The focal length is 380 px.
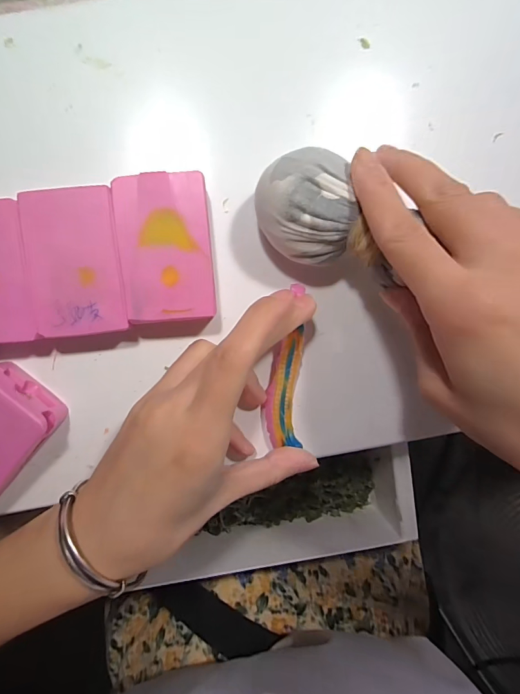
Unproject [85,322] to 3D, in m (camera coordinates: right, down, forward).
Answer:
(-0.087, -0.012, 0.181)

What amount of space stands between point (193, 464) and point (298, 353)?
0.084 metres

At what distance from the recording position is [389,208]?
157mm

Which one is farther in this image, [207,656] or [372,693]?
[207,656]

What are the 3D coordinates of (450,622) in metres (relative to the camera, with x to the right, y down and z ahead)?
(0.396, 0.579, 0.805)

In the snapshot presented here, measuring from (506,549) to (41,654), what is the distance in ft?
2.604

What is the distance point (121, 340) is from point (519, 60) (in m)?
0.924

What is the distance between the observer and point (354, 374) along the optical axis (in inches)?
8.68

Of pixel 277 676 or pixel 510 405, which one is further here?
pixel 277 676

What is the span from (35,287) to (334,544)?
0.882 feet

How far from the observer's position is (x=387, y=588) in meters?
0.345

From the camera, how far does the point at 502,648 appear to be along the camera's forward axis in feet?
2.352

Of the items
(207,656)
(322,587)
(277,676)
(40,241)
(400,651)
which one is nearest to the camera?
(40,241)

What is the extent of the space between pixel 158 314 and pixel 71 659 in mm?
347

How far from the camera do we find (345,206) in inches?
6.71

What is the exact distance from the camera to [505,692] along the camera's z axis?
0.711 meters

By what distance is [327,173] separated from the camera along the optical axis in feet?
0.556

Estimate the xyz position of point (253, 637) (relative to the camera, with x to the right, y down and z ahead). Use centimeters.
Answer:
(-0.7, 23.1, 29.3)

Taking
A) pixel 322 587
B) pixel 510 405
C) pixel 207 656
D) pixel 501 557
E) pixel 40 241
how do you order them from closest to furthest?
1. pixel 510 405
2. pixel 40 241
3. pixel 207 656
4. pixel 322 587
5. pixel 501 557

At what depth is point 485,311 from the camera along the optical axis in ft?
0.435

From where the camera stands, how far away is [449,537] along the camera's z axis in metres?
0.843

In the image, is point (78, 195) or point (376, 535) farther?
point (376, 535)

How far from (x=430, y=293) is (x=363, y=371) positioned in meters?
0.084
